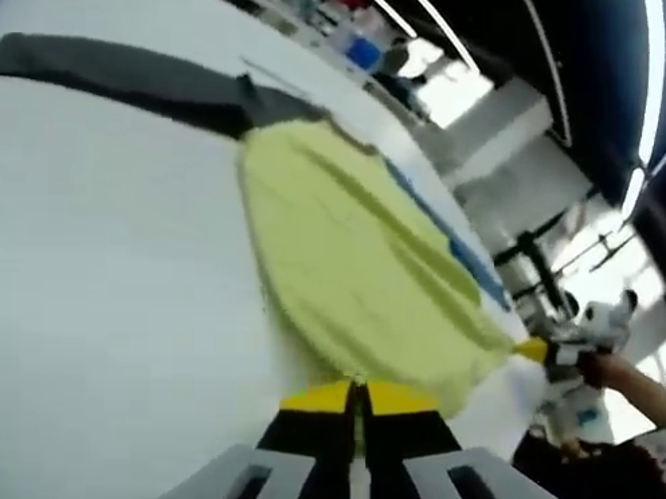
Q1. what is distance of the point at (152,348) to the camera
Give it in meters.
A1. 0.091 m

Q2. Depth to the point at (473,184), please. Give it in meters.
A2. 4.100 m

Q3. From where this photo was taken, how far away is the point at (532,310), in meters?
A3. 1.680 m

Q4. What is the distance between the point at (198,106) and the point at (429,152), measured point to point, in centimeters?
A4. 275.6 cm

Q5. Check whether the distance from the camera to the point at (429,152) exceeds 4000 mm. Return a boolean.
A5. False

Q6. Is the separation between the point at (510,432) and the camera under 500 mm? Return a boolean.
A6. True

